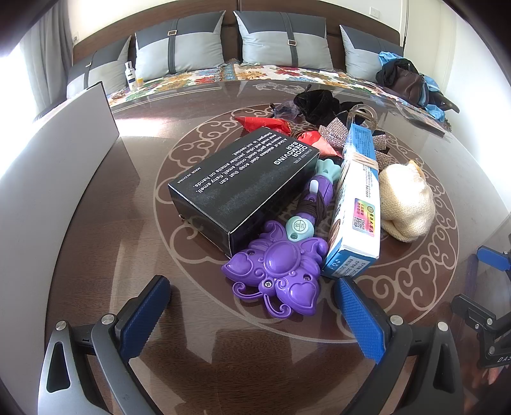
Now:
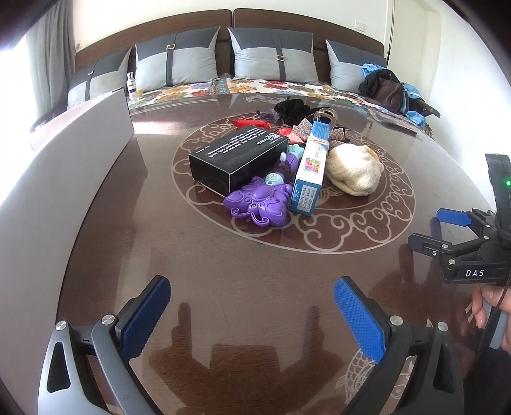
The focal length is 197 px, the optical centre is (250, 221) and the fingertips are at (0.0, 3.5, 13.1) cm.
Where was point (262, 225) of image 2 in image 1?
[281, 317]
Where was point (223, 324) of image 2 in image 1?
out of view
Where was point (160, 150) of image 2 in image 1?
[145, 159]
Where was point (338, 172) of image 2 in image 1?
[388, 211]
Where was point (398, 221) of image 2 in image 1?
[444, 271]
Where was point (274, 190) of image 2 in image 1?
[302, 253]
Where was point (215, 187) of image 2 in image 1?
[210, 235]
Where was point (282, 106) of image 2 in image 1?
[305, 98]
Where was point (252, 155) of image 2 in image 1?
[266, 188]
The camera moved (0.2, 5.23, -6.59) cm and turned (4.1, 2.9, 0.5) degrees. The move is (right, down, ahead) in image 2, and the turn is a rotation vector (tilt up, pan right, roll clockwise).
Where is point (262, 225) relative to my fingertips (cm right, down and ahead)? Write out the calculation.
Match in image 1: (281, 317)
Lens distortion: small
Corrected for the turn = (281, 317) rotated by (-4.1, -2.9, -0.5) degrees = (273, 334)
Disparity in y = 334 - 225 = 109 px
Pixels from centre = 334 - 221 = 113 px
Depth = (focal length × move down - pixels from centre × move ahead) / disparity = (197 × 5.23 - 113 × (-6.59)) / 109 = (1030.31 - (-744.67)) / 109 = 1774.98 / 109 = 16.3 cm
Right of the camera = (x - centre x) × depth / focal length = (262 - 250) × 16.3 / 197 = 1.0 cm
Down from the camera = (y - centre y) × depth / focal length = (225 - 221) × 16.3 / 197 = 0.3 cm
Offset = (right, down, depth) - fingertips = (1.0, 0.3, 16.3) - (0.0, 3.5, 13.1) = (1.0, -3.2, 3.2) cm
Between the fingers? no
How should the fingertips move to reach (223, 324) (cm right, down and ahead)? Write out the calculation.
Match in image 1: out of view, so can't triangulate
Estimated depth ≈ 11.7 cm
Right of the camera ≈ -1.8 cm
Down from the camera ≈ 6.8 cm
Offset = (right, down, depth) - fingertips = (-1.8, 6.8, 11.7) - (0.0, 3.5, 13.1) = (-1.8, 3.3, -1.4) cm
Between the fingers? no
